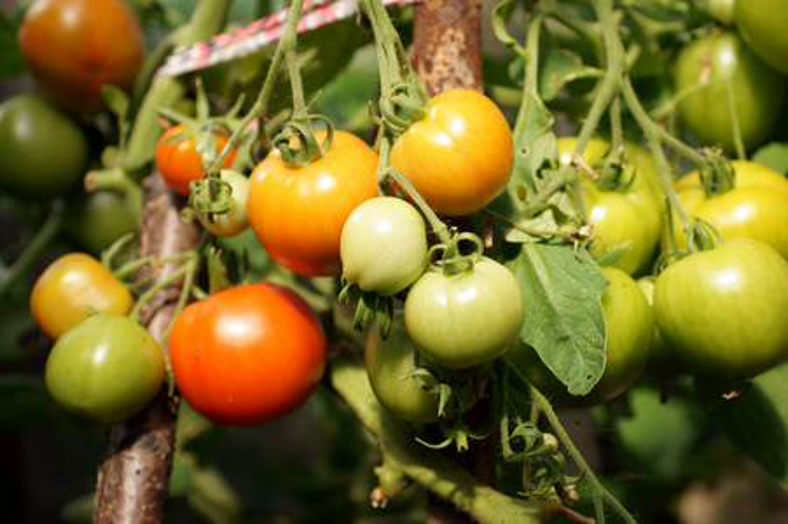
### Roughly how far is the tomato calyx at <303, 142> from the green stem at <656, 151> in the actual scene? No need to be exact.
~18 cm.

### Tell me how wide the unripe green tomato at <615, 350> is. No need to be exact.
~6 cm.

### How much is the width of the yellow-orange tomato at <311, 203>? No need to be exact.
~6 cm.

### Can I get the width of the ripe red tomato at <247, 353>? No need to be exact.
~6 cm.

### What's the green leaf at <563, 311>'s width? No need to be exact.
~3 cm.

